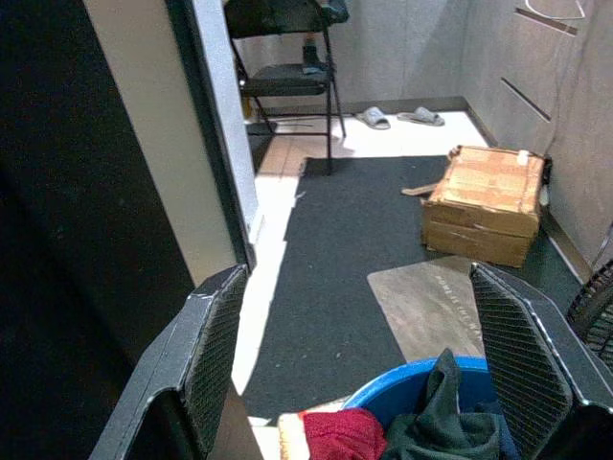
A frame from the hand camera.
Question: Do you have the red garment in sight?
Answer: yes

